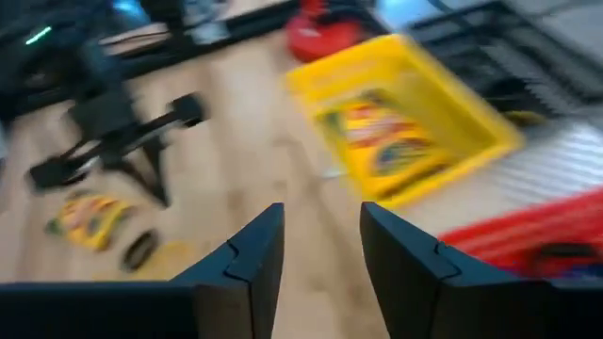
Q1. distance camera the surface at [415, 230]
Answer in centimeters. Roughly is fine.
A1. 8

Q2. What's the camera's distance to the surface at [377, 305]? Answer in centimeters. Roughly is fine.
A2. 34

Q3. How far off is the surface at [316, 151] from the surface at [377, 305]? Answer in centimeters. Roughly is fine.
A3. 23

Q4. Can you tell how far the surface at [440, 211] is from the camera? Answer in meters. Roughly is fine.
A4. 0.25

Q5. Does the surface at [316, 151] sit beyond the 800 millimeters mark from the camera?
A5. No.

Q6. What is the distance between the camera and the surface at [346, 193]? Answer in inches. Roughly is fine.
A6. 16

